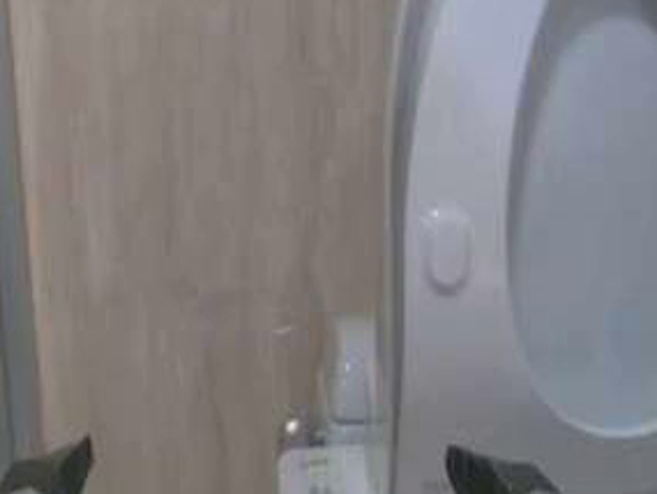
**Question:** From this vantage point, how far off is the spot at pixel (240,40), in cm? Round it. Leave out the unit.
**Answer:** 91

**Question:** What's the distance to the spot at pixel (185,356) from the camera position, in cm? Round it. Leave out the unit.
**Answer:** 97

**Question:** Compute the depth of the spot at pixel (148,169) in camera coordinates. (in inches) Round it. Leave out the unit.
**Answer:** 36

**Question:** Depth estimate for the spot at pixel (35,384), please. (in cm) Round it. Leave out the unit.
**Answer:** 94

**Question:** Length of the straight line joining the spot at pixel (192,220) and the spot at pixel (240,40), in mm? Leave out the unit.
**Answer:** 181

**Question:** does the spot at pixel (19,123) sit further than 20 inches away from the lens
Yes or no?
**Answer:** Yes.

